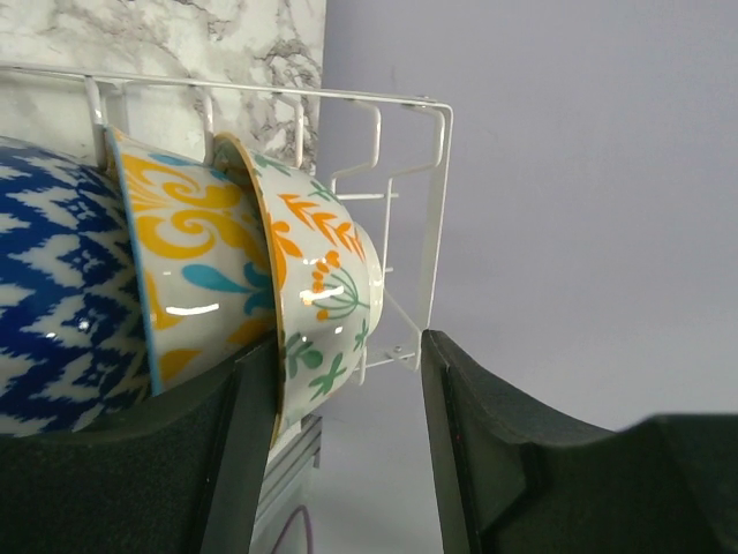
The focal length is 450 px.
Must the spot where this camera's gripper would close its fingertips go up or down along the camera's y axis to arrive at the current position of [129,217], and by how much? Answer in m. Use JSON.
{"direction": "up", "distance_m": 0.035}

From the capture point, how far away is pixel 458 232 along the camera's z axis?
1.824ft

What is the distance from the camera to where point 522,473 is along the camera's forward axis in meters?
0.051

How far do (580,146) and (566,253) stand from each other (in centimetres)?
11.8

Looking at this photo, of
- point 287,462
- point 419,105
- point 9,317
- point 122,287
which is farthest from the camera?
point 287,462

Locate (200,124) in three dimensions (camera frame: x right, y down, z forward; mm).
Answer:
(-137, -125, 355)

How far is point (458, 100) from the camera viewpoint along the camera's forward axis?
1.706 ft

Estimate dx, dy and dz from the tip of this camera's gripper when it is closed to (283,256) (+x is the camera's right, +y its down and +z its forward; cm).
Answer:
(-1.9, -2.6, -2.0)

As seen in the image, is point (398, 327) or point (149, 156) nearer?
point (149, 156)

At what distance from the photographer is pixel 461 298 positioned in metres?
0.574

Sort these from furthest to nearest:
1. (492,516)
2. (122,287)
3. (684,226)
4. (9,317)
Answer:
(684,226) → (122,287) → (9,317) → (492,516)

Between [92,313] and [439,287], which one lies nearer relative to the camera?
[92,313]

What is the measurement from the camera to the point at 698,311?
48.0 centimetres

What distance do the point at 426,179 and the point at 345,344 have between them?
433 mm

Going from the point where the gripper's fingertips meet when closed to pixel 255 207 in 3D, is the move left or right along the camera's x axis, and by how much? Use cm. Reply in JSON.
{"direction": "left", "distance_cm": 3.2}

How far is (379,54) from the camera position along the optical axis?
1.754ft

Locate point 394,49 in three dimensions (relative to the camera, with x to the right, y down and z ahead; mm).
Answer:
(25, -274, 527)

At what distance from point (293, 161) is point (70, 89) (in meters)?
0.259

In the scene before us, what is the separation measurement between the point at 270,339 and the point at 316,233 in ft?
0.118

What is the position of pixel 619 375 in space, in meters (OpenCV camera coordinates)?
(0.289, 0.108, 0.525)

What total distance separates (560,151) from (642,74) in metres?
0.102

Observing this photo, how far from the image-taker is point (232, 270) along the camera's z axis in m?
0.131

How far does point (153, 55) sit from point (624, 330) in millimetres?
526

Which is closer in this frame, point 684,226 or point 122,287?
point 122,287

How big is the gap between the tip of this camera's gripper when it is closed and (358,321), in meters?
0.008

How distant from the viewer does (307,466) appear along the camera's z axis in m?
0.690

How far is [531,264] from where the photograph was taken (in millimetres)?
535
